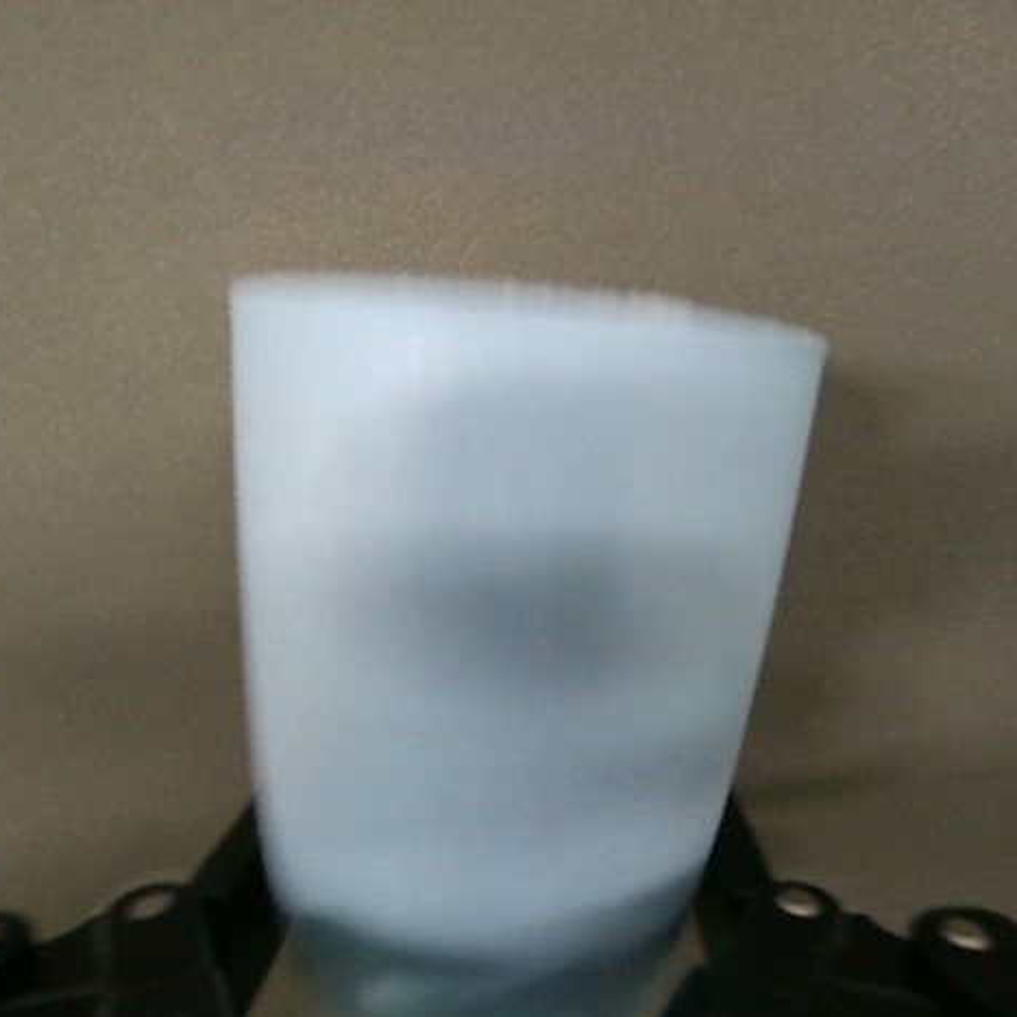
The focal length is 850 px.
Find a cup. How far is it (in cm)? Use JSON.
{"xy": [517, 495], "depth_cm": 8.6}
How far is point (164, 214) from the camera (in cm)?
16.1
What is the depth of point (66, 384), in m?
0.171
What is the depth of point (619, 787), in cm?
10.2
